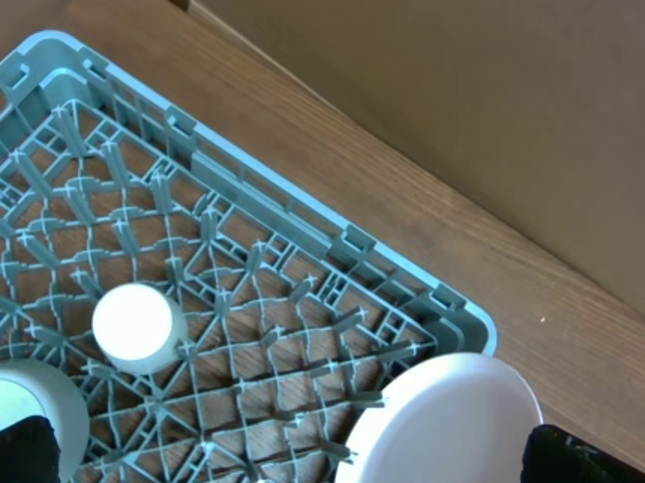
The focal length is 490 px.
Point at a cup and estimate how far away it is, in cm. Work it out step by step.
Pixel: (134, 326)
Opposite edges: (108, 359), (169, 298)
Apparent size = √((169 - 108)² + (359 - 298)²) = 86 px
Actual size ≈ 6.1 cm
Depth = focal length × actual size / apparent size = 490 × 6.1 / 86 = 34.8 cm
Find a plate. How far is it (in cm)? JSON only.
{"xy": [441, 441], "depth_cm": 39.1}
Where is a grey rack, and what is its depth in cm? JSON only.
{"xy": [263, 285], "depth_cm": 49.4}
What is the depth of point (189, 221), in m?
0.496
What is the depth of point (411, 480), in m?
0.394
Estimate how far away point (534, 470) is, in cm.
9.2
